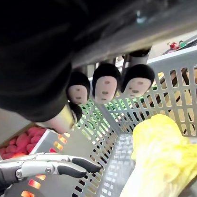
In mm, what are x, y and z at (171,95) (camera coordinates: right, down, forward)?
(152, -5, 333)

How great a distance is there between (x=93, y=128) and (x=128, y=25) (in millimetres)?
316

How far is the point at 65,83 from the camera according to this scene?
70 millimetres

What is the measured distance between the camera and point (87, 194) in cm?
29.9

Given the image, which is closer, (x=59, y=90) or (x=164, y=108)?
(x=59, y=90)

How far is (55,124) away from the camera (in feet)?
0.29

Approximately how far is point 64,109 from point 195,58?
0.23 meters

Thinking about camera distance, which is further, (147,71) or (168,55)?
(168,55)

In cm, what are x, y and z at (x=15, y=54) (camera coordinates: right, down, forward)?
(-3.1, -1.6, 5.0)

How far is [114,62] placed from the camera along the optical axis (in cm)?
10.0

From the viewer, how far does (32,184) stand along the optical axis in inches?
8.18

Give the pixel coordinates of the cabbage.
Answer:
(160,163)

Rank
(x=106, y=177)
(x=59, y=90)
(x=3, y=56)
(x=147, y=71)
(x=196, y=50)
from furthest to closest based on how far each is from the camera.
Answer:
1. (x=106, y=177)
2. (x=196, y=50)
3. (x=147, y=71)
4. (x=59, y=90)
5. (x=3, y=56)

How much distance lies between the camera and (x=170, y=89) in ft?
0.91

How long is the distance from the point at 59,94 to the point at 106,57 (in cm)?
2.8

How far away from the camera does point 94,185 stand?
318 millimetres

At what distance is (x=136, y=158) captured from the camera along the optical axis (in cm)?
29.9

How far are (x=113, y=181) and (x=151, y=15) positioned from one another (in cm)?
35.3
